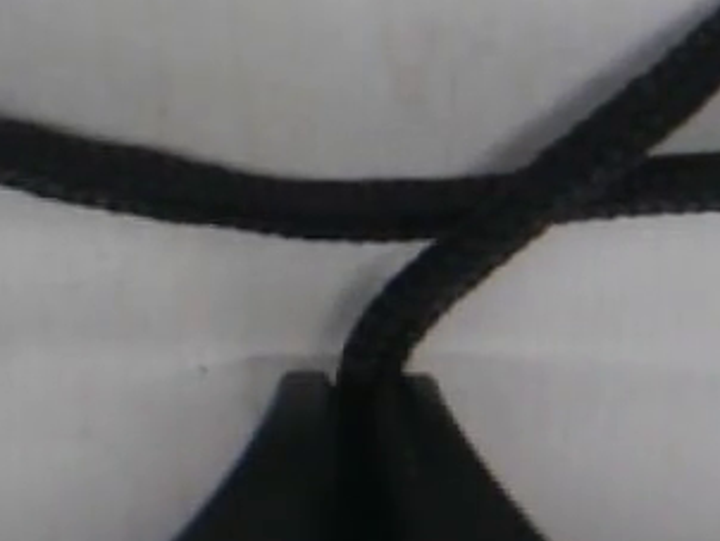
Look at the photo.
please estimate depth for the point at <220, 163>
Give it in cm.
about 12.3 cm
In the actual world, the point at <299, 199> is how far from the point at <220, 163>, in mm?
about 9 mm
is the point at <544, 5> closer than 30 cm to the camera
yes
